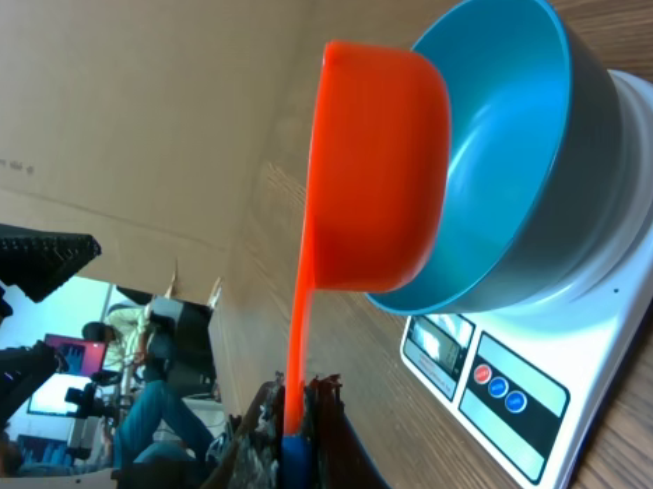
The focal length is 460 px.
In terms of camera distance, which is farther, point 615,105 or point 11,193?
point 11,193

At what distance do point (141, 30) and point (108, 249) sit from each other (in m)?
0.457

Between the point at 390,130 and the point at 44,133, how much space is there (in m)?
0.961

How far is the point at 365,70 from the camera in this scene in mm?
94

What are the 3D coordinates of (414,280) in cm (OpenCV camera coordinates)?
(5.4, 2.2, 28.1)

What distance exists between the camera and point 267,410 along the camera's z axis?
0.254 ft

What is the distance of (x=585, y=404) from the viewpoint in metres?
0.217

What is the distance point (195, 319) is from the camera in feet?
11.998

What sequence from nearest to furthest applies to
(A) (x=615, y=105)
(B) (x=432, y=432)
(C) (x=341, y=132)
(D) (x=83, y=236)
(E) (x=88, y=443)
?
(C) (x=341, y=132) → (A) (x=615, y=105) → (D) (x=83, y=236) → (B) (x=432, y=432) → (E) (x=88, y=443)

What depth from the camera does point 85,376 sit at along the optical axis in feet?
9.584

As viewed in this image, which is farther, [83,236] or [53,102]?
[53,102]

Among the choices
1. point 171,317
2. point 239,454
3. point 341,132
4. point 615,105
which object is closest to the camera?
point 239,454

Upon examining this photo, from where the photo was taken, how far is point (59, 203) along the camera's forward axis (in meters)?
0.907

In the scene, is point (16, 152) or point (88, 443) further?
point (88, 443)

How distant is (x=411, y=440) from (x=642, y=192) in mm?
237

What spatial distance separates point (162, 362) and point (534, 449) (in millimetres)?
3597

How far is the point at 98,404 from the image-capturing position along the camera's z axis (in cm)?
264.0

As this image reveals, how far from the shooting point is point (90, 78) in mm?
836

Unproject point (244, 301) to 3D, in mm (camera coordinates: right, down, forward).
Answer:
(-156, 107, 853)

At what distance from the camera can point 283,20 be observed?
0.901m

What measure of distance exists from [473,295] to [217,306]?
0.907 metres

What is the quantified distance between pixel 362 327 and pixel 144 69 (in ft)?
2.301

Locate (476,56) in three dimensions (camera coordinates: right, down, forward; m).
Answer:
(0.086, -0.109, 0.264)
